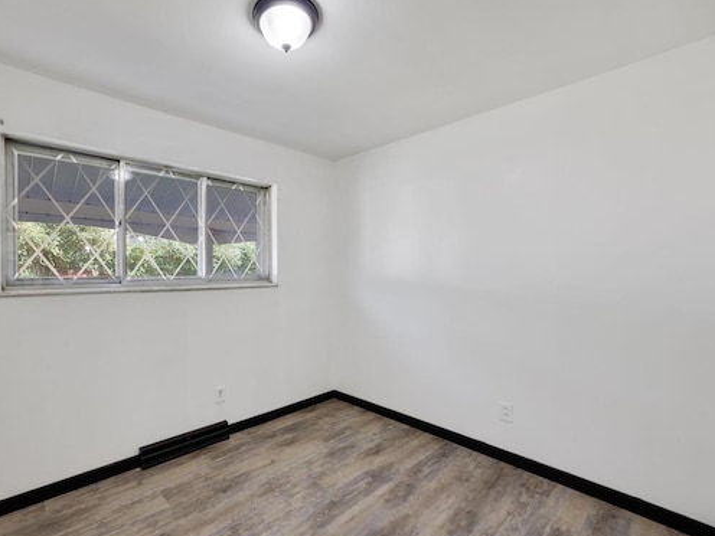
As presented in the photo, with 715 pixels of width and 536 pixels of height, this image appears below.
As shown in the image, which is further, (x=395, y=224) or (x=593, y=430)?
(x=395, y=224)

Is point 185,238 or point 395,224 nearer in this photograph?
point 185,238

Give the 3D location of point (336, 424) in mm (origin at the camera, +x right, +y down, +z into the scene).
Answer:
(-200, 1333, 2938)

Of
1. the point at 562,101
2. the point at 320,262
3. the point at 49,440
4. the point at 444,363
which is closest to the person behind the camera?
the point at 49,440

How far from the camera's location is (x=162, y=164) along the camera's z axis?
2358 millimetres

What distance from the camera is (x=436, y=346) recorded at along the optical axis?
111 inches

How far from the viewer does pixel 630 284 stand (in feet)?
6.76

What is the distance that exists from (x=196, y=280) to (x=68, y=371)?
1.00 m

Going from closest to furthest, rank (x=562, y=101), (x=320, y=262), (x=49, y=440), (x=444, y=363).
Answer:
(x=49, y=440)
(x=562, y=101)
(x=444, y=363)
(x=320, y=262)

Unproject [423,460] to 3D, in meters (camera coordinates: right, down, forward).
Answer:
(0.43, 1.32, 2.43)

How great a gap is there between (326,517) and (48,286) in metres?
2.05

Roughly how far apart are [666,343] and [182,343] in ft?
9.37

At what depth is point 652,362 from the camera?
200 cm

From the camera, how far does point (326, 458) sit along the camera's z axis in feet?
7.82

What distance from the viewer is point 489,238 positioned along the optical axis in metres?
2.56

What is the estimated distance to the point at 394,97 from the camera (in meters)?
2.33

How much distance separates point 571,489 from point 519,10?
253 centimetres

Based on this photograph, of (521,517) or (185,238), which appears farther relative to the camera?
(185,238)

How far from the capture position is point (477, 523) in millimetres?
1856

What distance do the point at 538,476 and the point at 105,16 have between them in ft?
11.1

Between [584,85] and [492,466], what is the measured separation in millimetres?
2400

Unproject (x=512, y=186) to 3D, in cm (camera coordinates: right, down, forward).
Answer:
(99, -53, 247)

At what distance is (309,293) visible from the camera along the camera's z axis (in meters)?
3.34
